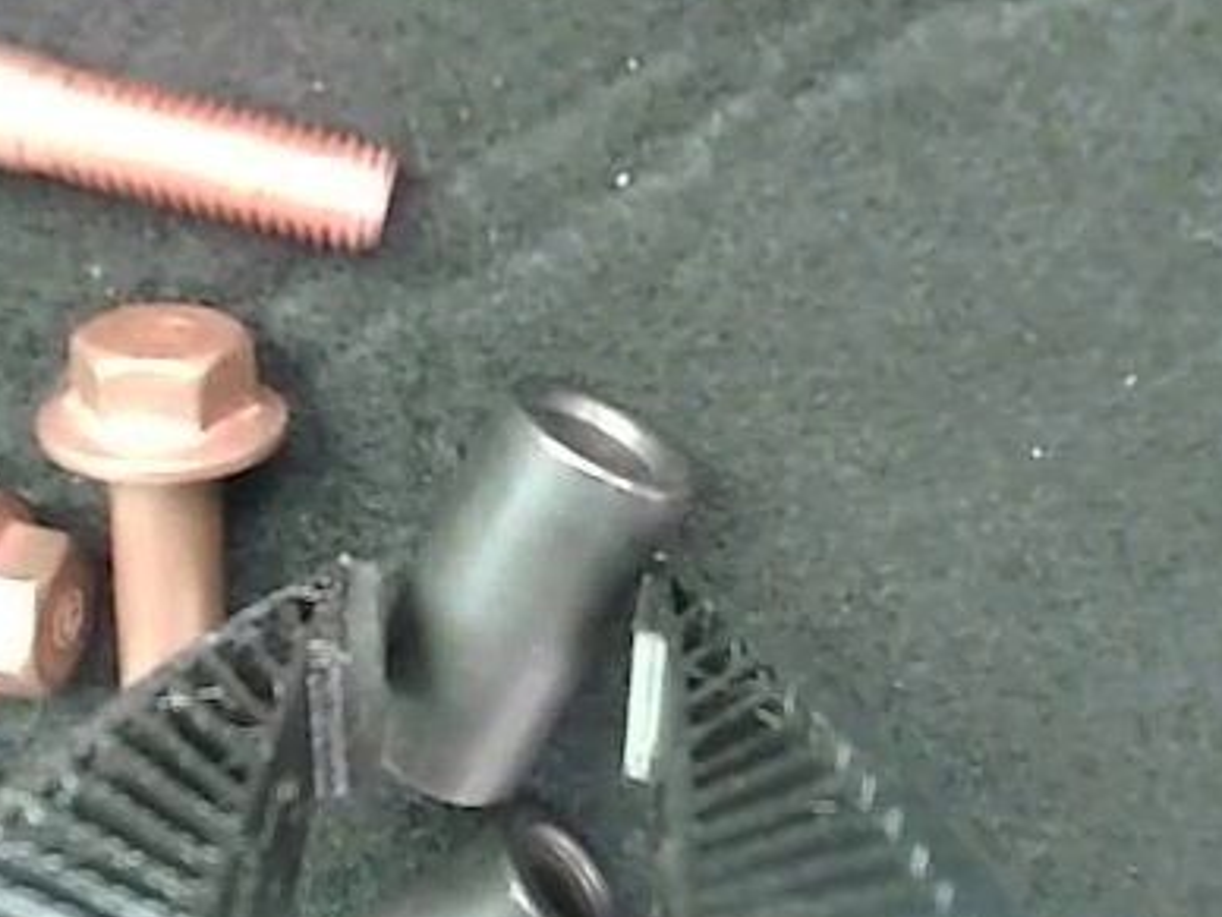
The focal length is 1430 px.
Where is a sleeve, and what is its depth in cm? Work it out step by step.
Pixel: (524, 568)
Edge pixels: (399, 779), (620, 412)
Size in the image = sqrt((620 - 399)^2 + (779 - 412)^2) = 428 px
True size: about 4.2 cm
Depth = focal length * true size / size in the image = 1430 * 4.2 / 428 = 14.0 cm
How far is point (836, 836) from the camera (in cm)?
9.6
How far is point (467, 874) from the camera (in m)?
0.15
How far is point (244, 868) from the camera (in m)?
0.10
